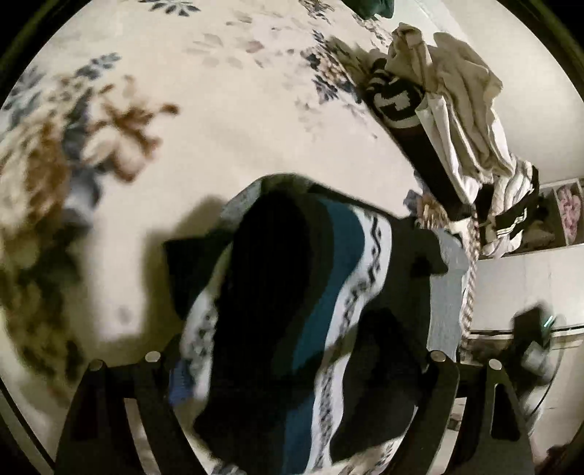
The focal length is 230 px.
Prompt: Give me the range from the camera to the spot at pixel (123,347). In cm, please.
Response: 8.8 centimetres

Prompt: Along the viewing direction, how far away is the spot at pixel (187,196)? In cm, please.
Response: 11.9 centimetres

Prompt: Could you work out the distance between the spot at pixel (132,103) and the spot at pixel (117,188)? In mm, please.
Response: 63 millimetres

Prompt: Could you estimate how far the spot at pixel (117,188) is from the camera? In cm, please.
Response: 9.4 centimetres

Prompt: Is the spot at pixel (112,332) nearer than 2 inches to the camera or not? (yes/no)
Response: No

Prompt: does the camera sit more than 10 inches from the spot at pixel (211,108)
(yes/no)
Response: No

